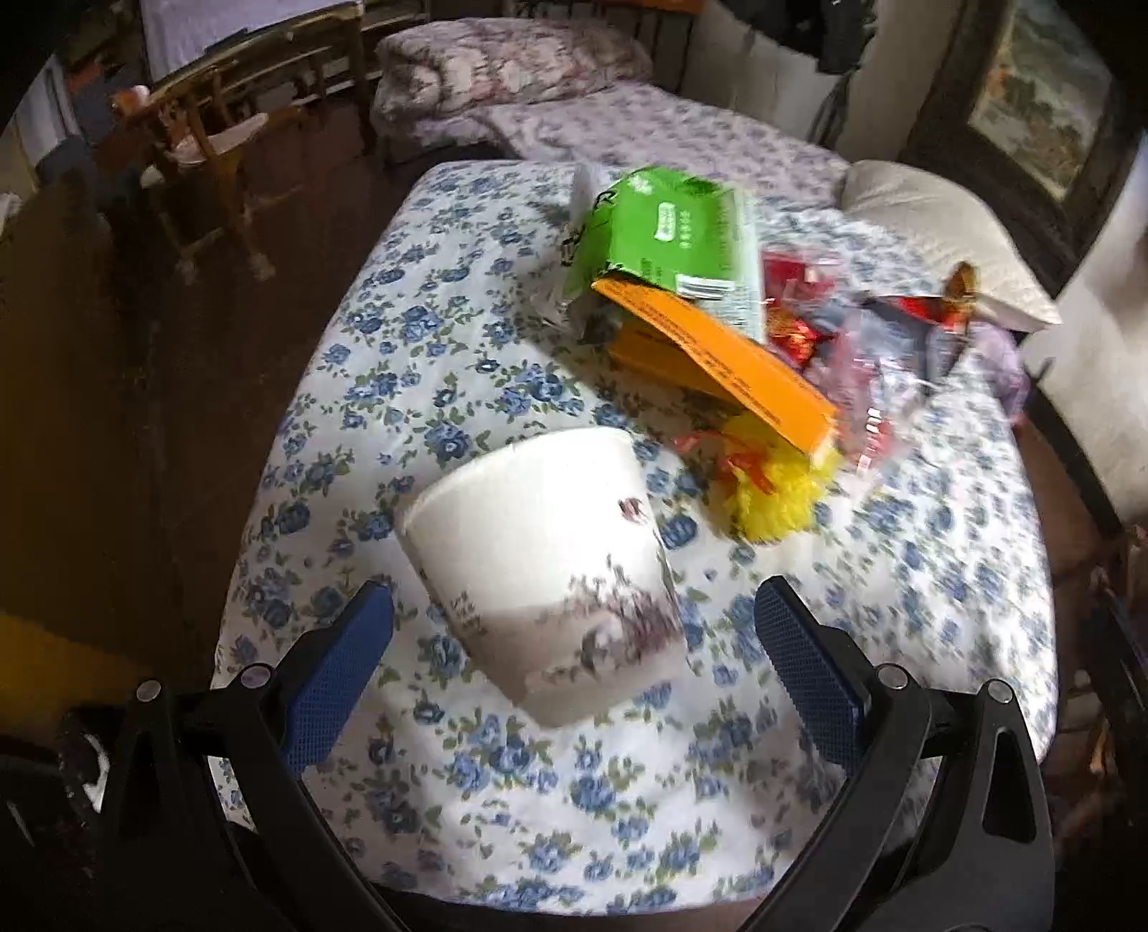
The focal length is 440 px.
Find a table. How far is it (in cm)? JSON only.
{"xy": [444, 774], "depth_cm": 12.5}
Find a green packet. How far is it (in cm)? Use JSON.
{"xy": [667, 230], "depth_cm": 16.6}
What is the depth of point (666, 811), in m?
0.121
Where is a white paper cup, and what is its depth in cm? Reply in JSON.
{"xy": [545, 573], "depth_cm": 12.3}
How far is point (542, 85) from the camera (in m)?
0.894
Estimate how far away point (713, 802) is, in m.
0.122
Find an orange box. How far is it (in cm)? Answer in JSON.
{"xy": [724, 365], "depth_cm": 14.9}
